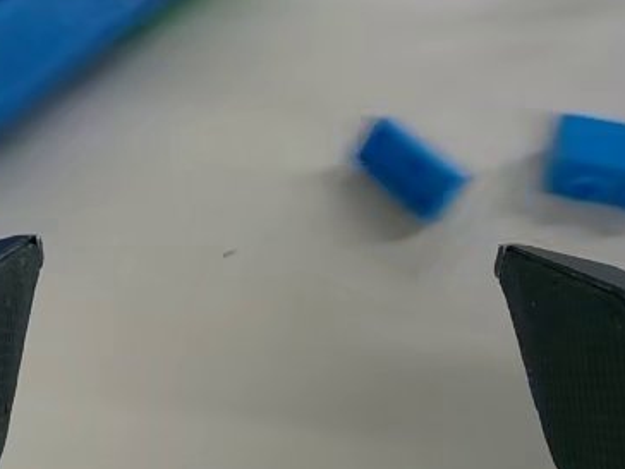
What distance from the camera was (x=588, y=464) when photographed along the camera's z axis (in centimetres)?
8.3

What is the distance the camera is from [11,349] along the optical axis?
84 millimetres

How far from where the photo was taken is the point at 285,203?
0.191 m

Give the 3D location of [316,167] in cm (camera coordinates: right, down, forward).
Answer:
(0.1, -2.0, 20.0)

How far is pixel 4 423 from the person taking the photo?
0.266ft

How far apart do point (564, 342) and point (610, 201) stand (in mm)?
126

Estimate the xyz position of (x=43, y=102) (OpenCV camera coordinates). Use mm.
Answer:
(-87, -43, 210)

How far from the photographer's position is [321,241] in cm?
18.4

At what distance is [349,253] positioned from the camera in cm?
18.2

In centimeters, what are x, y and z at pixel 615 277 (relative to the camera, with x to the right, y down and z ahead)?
(3.5, 0.5, 8.5)

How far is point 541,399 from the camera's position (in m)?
0.095

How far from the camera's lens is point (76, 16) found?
0.192 meters

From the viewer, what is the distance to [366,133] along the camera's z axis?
0.208 metres
